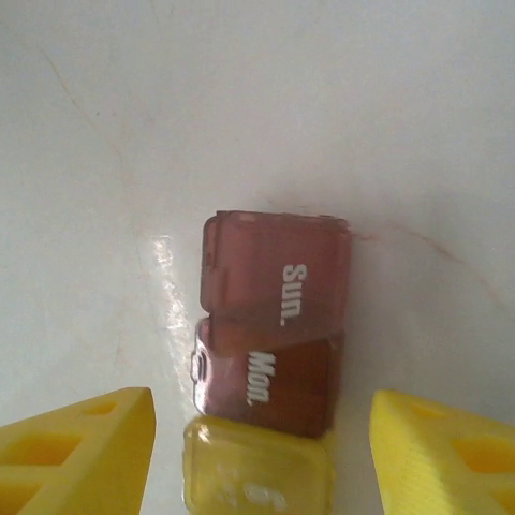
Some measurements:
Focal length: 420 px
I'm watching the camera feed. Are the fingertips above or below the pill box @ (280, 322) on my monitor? below
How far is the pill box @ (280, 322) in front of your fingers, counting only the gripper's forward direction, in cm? 1.9 centimetres
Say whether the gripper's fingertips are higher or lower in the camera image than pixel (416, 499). higher
